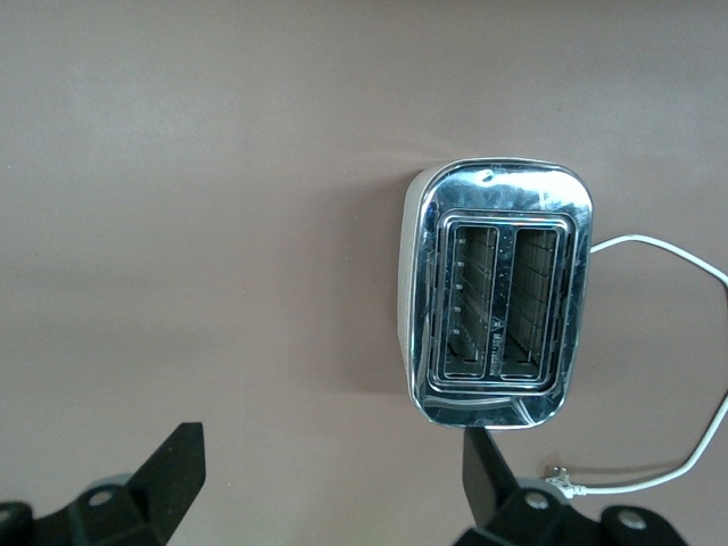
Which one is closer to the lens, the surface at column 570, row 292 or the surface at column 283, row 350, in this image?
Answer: Depth-wise, of the surface at column 570, row 292 and the surface at column 283, row 350, the nearer is the surface at column 570, row 292.
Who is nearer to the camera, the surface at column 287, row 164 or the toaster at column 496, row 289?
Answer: Of the surface at column 287, row 164 and the toaster at column 496, row 289, the lower depth value goes to the toaster at column 496, row 289.
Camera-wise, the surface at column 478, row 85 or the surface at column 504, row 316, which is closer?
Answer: Of the surface at column 478, row 85 and the surface at column 504, row 316, the camera is closer to the surface at column 504, row 316.
